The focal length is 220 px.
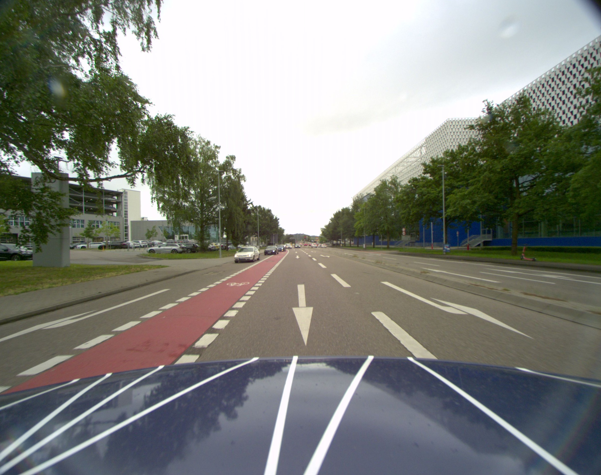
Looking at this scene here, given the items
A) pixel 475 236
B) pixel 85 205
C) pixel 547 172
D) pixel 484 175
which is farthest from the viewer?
pixel 85 205

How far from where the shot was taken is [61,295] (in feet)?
24.1

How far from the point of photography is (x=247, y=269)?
1514 cm

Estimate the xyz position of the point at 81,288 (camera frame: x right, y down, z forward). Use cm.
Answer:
(-855, 197, 843)

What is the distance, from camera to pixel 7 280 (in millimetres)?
9031

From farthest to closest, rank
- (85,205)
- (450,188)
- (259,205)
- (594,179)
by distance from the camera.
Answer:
1. (85,205)
2. (259,205)
3. (450,188)
4. (594,179)

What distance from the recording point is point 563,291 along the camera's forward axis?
724 centimetres

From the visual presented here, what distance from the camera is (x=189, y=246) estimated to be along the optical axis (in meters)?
32.2

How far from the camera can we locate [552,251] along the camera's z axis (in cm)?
2465

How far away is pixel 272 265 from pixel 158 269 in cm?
760

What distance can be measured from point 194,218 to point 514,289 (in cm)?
2701

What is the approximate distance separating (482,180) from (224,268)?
24.2 metres

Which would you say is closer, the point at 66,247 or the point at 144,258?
the point at 66,247

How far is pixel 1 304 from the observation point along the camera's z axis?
243 inches

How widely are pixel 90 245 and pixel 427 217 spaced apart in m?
65.0

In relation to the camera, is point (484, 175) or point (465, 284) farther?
point (484, 175)

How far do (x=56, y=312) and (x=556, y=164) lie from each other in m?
30.2

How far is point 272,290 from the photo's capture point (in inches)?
314

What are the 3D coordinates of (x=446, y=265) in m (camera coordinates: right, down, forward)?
(10.20, 1.96, 15.85)

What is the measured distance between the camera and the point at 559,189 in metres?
20.9

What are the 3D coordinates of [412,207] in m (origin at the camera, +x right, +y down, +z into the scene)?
(14.85, -3.99, 30.28)

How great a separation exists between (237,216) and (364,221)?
111ft

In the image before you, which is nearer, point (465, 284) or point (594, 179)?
point (465, 284)
